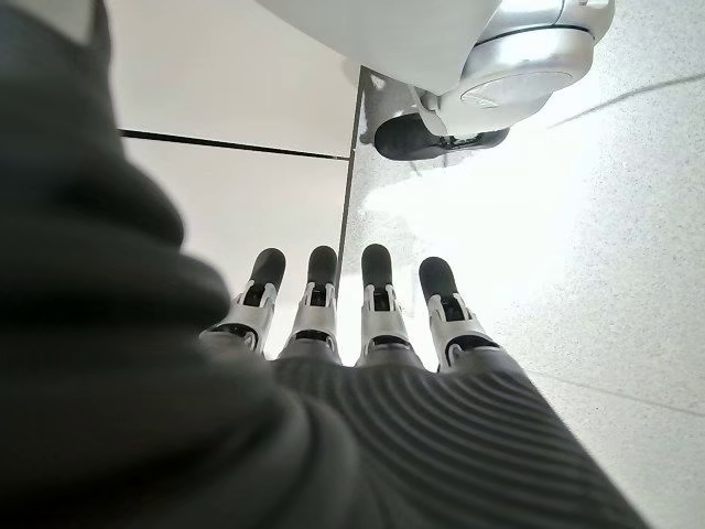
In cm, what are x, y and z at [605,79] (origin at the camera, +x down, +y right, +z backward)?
(-23.0, 34.7, -39.3)

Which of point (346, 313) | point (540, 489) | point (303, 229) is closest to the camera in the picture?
point (540, 489)

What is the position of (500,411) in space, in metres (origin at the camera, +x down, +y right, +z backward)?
(0.027, 0.033, -0.060)

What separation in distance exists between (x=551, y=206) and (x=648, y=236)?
11.6 cm

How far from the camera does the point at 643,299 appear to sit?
16.70 inches

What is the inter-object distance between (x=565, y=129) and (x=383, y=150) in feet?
0.778

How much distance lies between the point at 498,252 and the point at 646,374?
0.251 m

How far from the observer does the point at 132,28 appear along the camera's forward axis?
153 millimetres

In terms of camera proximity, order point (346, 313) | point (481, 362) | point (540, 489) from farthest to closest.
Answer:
point (346, 313), point (481, 362), point (540, 489)

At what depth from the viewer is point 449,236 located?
0.516m

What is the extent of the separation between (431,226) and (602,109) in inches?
9.87

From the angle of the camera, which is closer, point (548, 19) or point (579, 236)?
point (548, 19)

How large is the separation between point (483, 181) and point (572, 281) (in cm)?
18.9

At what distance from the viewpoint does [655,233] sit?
404 millimetres

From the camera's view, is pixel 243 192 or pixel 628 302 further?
pixel 628 302

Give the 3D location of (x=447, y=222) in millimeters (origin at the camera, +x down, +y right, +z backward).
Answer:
(-71, 196, -513)

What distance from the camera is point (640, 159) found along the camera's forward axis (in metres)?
0.395

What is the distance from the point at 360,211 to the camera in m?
0.548

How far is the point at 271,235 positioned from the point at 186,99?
137mm

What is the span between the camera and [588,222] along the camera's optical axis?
43.5 cm

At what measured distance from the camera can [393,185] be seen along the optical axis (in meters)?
0.526

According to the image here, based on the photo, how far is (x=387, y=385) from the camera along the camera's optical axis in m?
0.063

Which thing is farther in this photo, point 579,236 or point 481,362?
point 579,236
